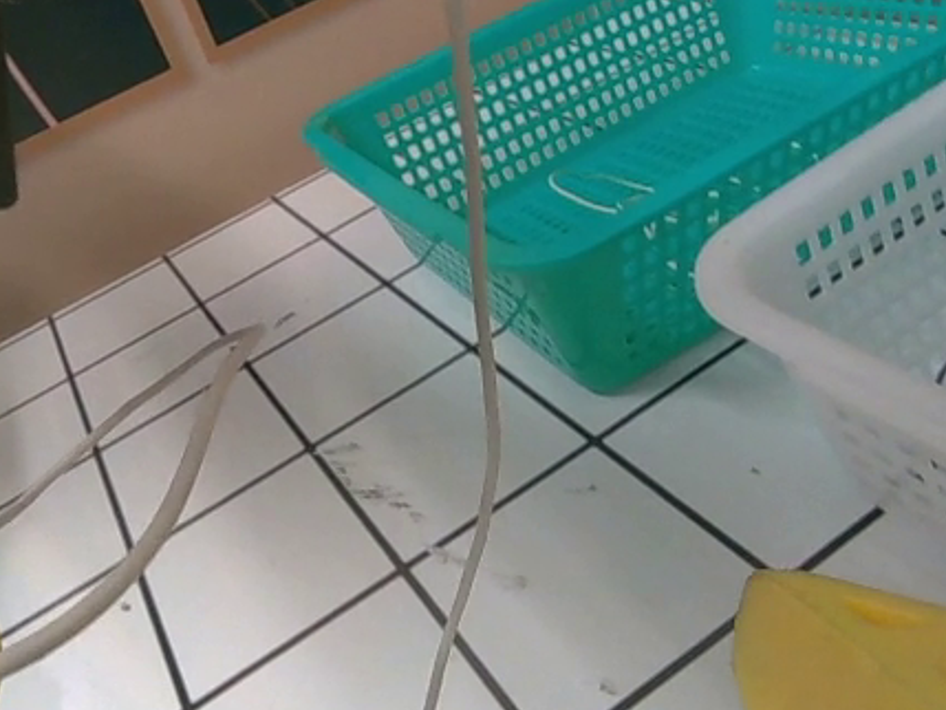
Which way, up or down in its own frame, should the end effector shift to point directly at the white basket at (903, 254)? Down
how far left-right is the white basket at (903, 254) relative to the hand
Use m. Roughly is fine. Right 0.20 m
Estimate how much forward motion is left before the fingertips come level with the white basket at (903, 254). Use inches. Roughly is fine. 9 in
